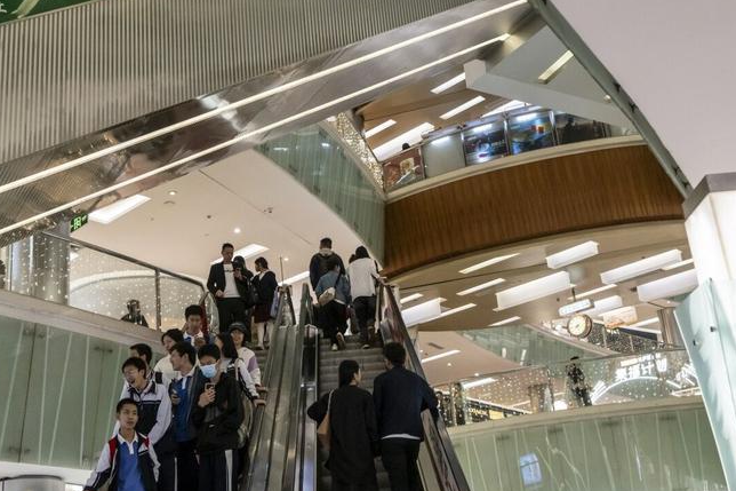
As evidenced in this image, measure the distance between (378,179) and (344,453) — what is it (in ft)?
45.1

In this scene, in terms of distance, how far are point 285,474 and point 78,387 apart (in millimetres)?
4837

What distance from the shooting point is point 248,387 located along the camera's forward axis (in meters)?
8.05

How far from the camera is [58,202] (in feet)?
28.9

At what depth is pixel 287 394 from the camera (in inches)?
328

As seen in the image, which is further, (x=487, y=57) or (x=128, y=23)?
(x=487, y=57)

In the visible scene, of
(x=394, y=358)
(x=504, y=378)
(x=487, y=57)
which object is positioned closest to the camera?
(x=394, y=358)

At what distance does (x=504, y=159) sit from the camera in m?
18.9

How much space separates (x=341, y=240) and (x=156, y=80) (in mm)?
9642

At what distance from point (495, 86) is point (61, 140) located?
468 cm

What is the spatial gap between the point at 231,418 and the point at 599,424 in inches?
458

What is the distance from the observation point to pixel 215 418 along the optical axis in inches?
261

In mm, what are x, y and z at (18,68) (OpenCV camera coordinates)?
(-2842, -1449, 7649)

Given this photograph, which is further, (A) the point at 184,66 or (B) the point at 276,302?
(B) the point at 276,302

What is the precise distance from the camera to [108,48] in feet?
27.2

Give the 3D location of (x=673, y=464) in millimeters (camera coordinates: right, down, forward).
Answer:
(5041, 3643, 16721)

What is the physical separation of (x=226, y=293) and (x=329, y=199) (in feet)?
16.0

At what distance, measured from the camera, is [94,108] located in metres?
7.92

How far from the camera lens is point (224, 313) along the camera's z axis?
1208 centimetres

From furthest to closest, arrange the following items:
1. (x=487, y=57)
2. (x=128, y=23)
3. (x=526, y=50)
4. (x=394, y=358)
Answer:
(x=487, y=57), (x=526, y=50), (x=128, y=23), (x=394, y=358)

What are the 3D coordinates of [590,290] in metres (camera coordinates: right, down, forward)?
(4.94, 1.01, 22.45)

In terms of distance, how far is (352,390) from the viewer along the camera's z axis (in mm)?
6664
